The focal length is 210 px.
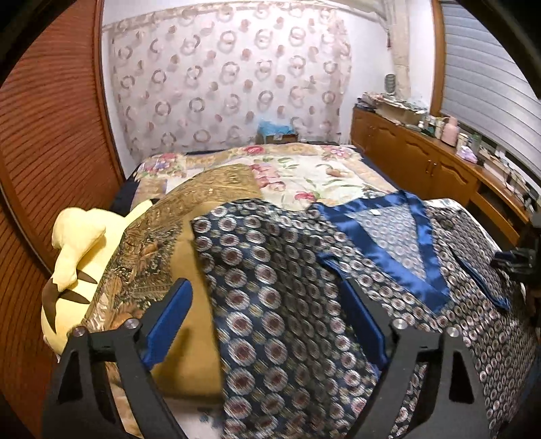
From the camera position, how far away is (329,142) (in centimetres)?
191.3

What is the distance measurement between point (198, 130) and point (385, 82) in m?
2.034

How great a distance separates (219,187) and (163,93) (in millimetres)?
1780

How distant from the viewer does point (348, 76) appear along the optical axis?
1.535m

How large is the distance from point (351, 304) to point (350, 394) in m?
0.118

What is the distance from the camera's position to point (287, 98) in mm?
1644

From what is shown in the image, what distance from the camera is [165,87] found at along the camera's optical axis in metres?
1.353

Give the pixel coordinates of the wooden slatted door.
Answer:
[43, 145]

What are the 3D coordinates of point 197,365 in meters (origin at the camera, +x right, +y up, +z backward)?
(-0.041, -0.084, -0.104)

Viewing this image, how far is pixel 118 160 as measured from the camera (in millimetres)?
873

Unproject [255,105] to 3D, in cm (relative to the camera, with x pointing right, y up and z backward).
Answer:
(-8.2, 109.1, -164.1)

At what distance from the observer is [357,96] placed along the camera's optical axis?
1.709 metres

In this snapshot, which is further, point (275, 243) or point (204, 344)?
point (275, 243)

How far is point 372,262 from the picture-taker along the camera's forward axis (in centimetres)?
23.8

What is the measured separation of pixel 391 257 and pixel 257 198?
193 millimetres

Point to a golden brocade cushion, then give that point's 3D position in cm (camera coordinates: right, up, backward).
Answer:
(162, 249), at (-10.7, -2.2, -19.9)

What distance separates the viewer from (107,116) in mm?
715

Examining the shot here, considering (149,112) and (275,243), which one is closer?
(275,243)

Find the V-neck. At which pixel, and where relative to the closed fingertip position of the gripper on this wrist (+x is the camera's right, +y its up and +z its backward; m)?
[399, 249], offset (0.192, 0.004, -0.123)
